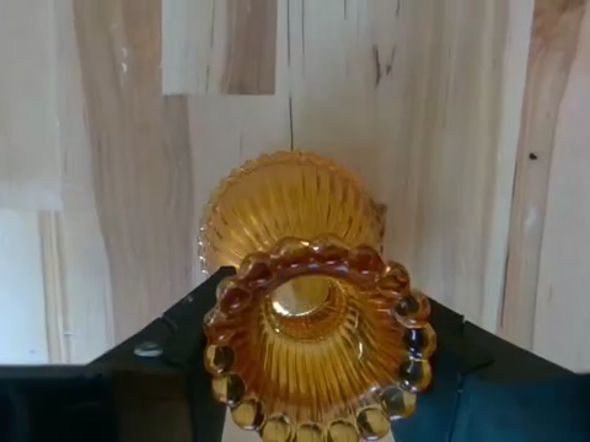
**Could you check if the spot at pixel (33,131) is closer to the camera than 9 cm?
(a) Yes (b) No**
b

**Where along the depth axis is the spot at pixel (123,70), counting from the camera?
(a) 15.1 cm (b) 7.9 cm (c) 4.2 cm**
a

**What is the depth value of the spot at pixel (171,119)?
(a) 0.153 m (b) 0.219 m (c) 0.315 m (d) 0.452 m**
a

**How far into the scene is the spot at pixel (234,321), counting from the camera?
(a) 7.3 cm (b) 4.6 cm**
a

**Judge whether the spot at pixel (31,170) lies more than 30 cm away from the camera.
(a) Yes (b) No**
b

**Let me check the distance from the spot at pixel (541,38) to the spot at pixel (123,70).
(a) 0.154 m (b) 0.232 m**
a

